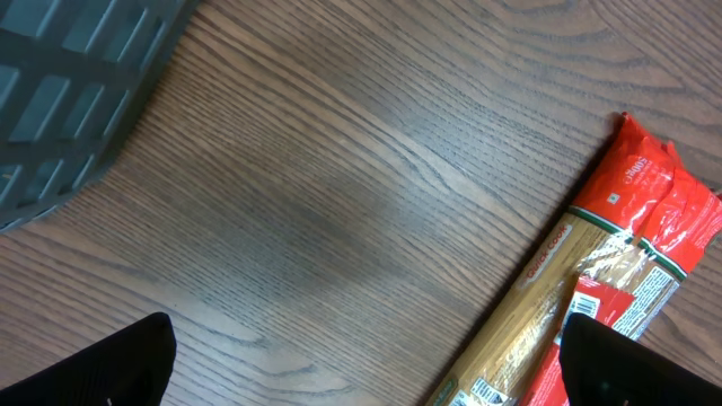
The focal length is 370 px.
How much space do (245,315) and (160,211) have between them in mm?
86

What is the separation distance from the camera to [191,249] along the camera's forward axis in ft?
0.770

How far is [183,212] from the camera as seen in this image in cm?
23.1

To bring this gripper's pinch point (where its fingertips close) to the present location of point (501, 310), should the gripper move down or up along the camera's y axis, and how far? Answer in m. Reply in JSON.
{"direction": "down", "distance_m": 0.035}

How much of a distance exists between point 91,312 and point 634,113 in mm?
377

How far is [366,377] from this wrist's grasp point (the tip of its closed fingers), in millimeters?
182

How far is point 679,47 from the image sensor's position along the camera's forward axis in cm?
22.8

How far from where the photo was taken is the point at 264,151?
0.744 ft

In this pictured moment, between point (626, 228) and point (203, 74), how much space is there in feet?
0.867

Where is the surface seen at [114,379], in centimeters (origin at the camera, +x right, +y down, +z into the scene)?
(-4.6, 3.2, 6.7)

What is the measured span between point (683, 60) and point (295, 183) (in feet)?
0.845

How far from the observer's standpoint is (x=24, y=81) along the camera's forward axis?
0.118 m

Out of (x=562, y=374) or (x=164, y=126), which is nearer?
(x=562, y=374)

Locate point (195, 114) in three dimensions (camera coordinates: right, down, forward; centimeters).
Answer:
(-10.1, -5.5, 22.1)

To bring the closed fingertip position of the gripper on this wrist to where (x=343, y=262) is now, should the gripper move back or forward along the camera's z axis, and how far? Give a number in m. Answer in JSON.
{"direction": "forward", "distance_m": 0.145}

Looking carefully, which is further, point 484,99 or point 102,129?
point 484,99

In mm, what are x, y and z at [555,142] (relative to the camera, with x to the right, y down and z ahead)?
(124, -40, 234)

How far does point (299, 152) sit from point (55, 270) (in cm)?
17.5

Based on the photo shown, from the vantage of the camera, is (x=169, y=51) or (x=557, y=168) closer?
(x=169, y=51)

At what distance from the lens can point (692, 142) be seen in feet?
0.782

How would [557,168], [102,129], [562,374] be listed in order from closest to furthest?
[562,374] → [102,129] → [557,168]

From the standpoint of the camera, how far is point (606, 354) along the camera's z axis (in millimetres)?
73

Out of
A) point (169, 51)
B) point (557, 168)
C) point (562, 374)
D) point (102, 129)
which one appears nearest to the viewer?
point (562, 374)

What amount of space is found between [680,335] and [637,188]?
0.439 feet

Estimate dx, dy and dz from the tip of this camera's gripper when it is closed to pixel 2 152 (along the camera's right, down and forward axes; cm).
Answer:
(-12.6, -5.2, 3.2)

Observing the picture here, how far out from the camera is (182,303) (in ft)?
0.789

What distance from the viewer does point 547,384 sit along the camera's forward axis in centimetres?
21.5
